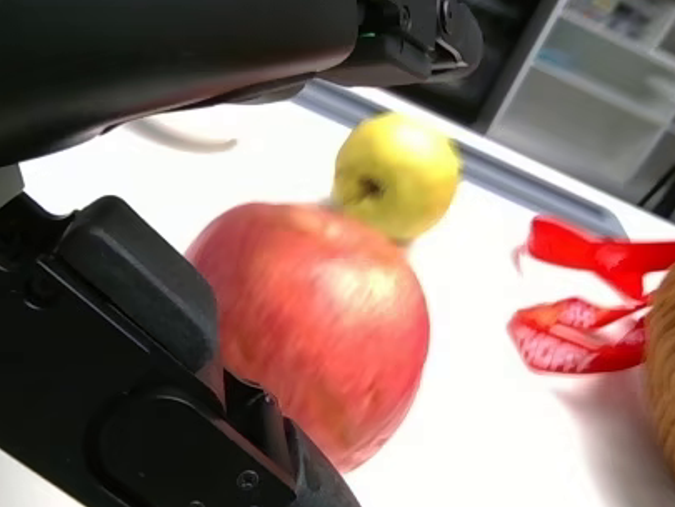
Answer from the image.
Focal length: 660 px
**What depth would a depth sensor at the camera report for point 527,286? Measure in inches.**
14.4 inches

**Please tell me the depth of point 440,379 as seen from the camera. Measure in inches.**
10.4 inches

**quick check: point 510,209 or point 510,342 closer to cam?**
Point 510,342

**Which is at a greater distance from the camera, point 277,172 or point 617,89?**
Point 617,89

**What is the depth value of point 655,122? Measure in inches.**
133.6 inches

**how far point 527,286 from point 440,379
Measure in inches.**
4.9 inches

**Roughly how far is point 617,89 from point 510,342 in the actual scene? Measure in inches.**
137.6 inches

